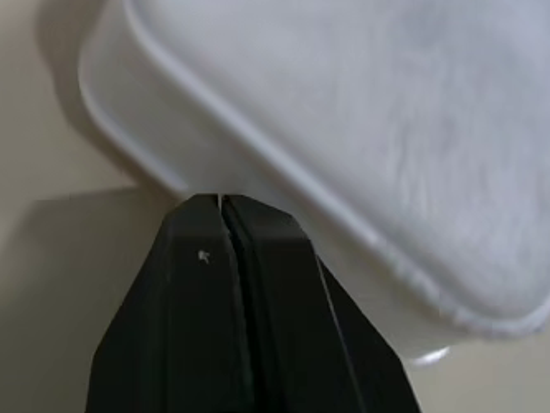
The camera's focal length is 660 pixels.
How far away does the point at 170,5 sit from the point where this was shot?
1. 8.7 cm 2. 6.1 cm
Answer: 1.
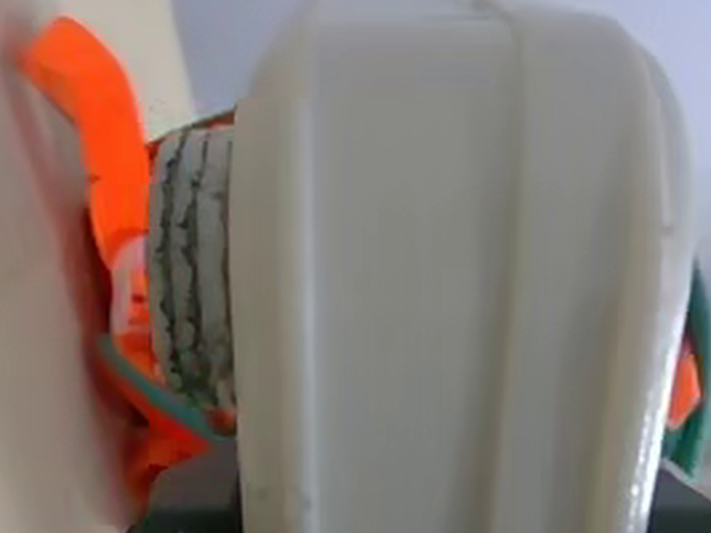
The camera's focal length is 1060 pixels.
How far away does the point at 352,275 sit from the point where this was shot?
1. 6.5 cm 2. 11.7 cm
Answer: 1.
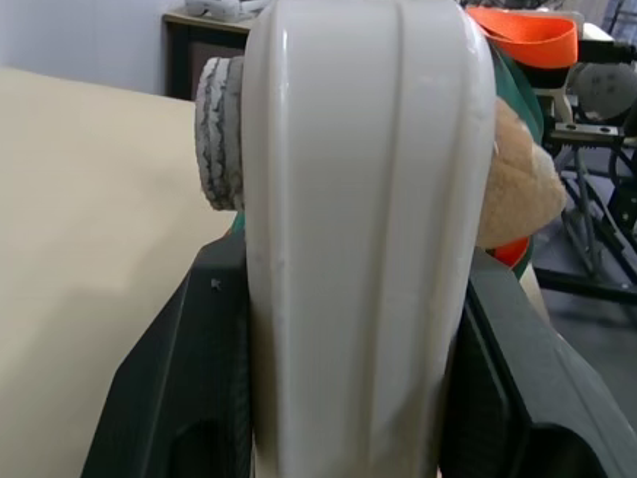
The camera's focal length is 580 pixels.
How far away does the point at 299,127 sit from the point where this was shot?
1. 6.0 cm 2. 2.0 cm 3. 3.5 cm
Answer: 1.
